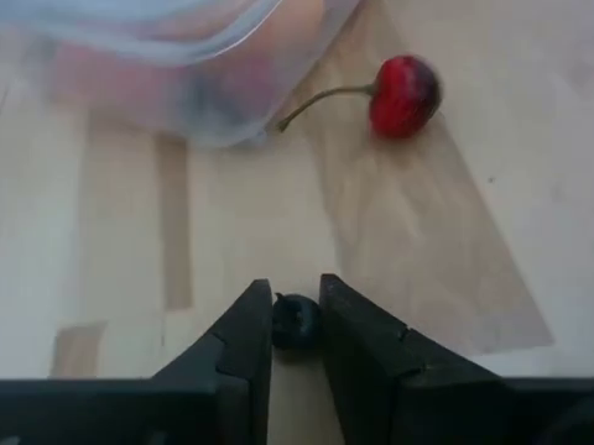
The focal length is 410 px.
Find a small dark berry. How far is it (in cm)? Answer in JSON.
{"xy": [295, 322], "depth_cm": 9.0}
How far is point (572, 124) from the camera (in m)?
0.10
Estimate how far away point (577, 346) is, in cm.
7.9
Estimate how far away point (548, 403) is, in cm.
3.6
